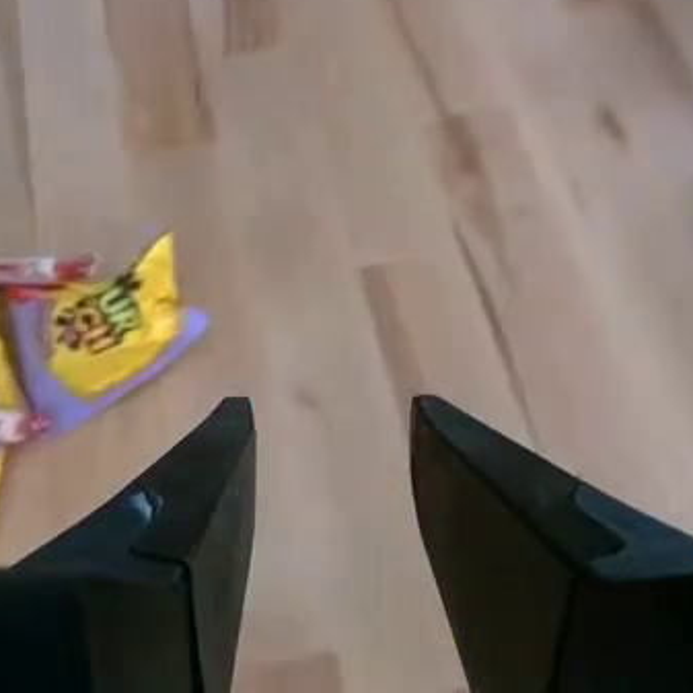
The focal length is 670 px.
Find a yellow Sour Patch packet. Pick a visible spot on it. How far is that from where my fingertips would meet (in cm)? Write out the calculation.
Where the fingertips would meet: at (347, 435), depth ≈ 10.9 cm
Yellow Sour Patch packet: at (116, 319), depth ≈ 24.5 cm
Ahead = object depth - fingertip depth = 24.5 - 10.9 = 13.6 cm
Right of the fingertips ≈ -7.1 cm
Down from the fingertips ≈ -1.9 cm
Straight-line distance = √(ahead² + right² + down²) = √(13.6² + (-7.1)² + (-1.9)²) = 15.5 cm
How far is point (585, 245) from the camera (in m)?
0.274
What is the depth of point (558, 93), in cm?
30.4
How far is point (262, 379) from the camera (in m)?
0.260
